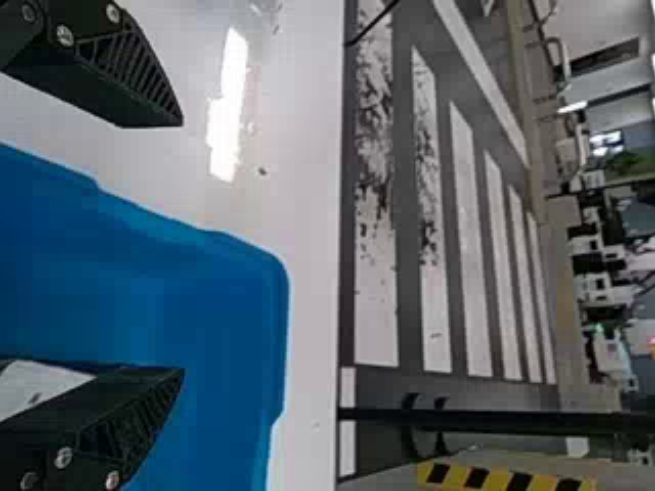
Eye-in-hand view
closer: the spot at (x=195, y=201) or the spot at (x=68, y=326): the spot at (x=68, y=326)
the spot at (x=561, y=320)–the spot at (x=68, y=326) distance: 6.5 m
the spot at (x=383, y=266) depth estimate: 2.2 m
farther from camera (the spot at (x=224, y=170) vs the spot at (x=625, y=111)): the spot at (x=625, y=111)
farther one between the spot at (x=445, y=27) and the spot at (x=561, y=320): the spot at (x=561, y=320)
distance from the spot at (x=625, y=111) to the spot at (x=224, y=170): 8.4 m
